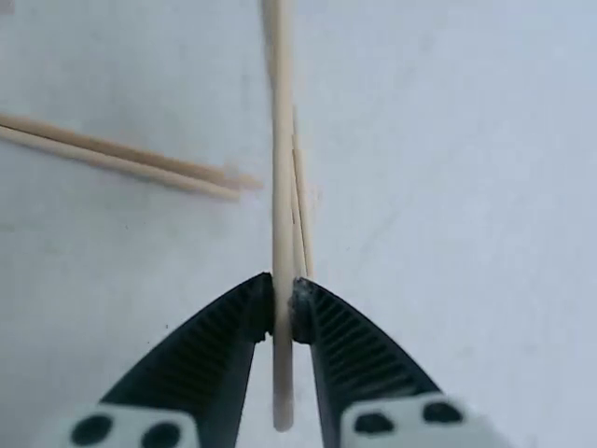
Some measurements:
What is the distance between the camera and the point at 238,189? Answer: 22.1 centimetres
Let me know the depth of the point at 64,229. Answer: 21.0 centimetres
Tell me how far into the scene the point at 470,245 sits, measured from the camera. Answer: 23.1 centimetres
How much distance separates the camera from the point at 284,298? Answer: 13.2 centimetres
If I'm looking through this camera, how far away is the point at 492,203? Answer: 23.5 centimetres
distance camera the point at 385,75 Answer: 23.5 centimetres
